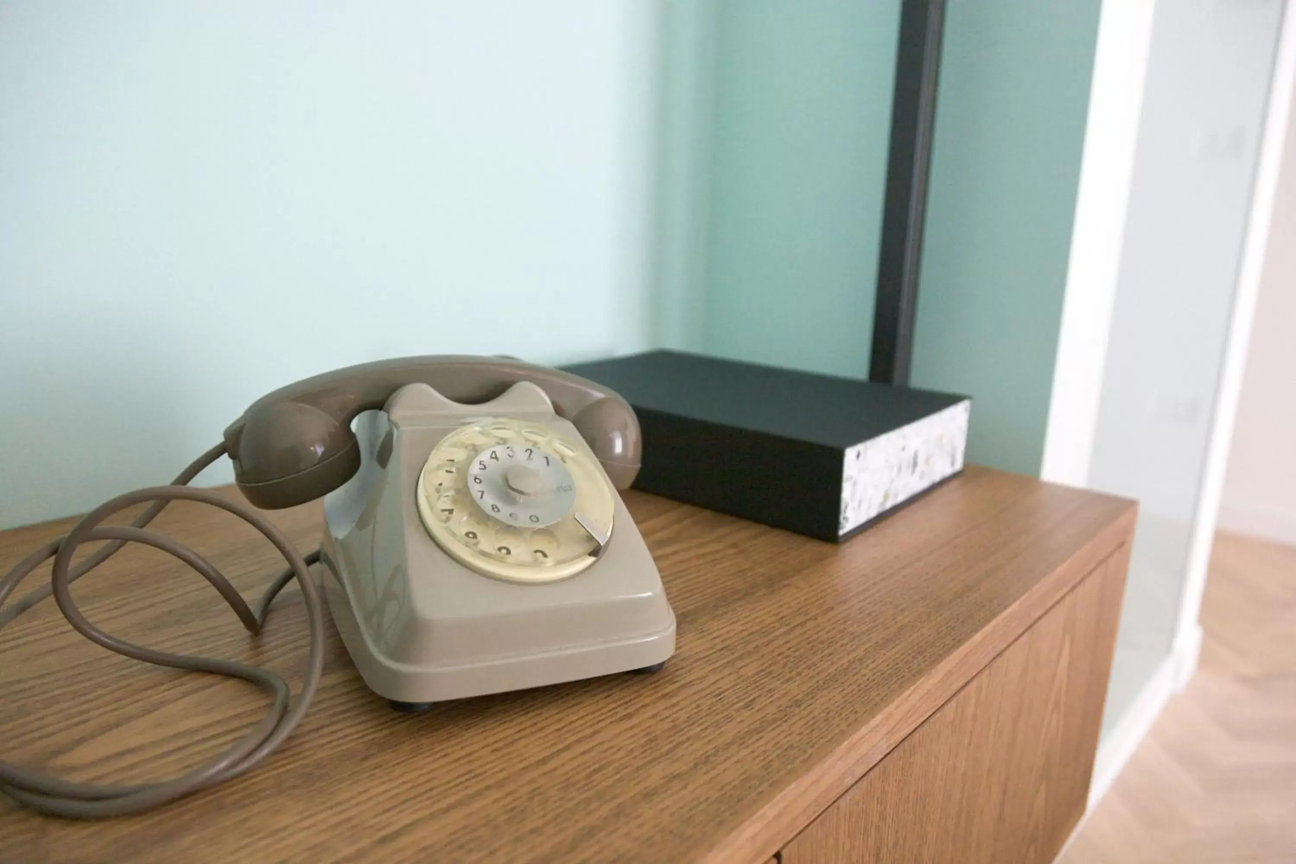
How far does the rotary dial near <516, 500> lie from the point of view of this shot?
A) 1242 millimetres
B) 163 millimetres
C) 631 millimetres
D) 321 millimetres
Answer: C)
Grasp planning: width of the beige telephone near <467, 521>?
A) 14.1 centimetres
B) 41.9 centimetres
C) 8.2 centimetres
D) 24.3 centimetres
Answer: D)
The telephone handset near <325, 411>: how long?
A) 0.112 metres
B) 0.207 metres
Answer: B)
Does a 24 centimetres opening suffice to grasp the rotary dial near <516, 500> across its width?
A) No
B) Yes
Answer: B)
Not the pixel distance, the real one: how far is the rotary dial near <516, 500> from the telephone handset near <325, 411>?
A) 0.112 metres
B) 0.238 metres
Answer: A)
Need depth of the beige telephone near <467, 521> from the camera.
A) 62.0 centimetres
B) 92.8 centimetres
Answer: A)
